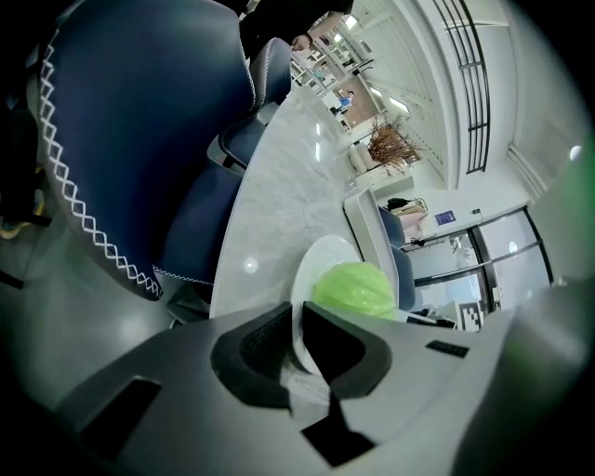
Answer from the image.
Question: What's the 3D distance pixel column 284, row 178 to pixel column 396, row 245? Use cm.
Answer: That's roughly 92.0 centimeters.

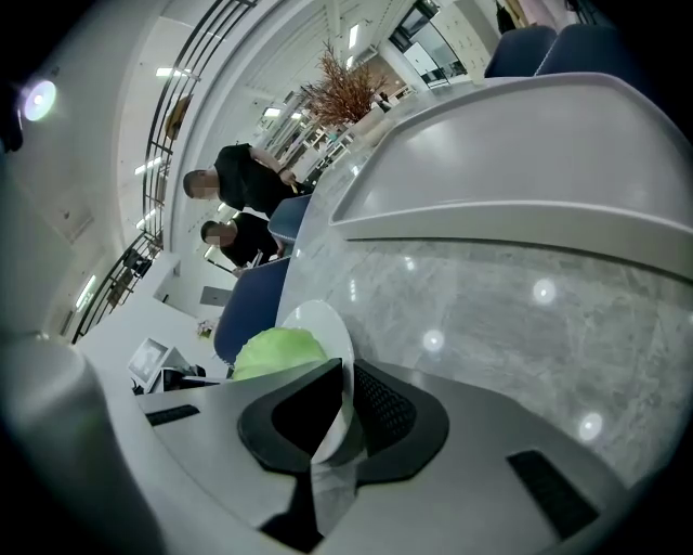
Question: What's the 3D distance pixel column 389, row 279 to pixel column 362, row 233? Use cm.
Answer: That's roughly 6.7 centimeters.

